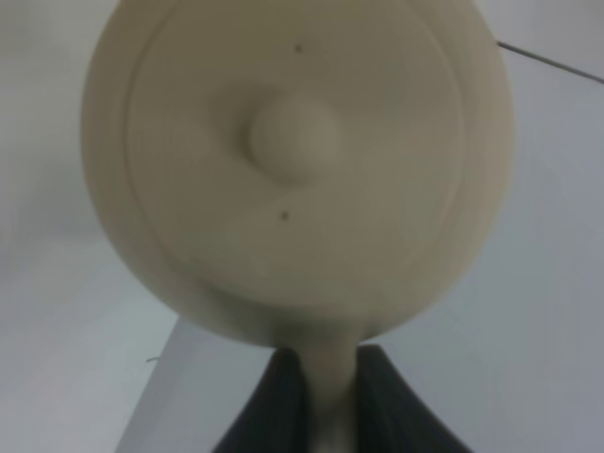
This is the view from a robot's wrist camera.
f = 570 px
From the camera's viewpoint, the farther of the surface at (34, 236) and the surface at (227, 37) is the surface at (34, 236).
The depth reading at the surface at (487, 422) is 13 inches.
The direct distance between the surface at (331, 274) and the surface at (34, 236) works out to 5 inches.
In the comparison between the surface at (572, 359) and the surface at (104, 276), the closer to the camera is the surface at (104, 276).
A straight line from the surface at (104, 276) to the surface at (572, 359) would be 10 inches long.
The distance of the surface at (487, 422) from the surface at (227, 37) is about 11 inches.
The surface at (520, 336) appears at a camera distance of 12 inches.
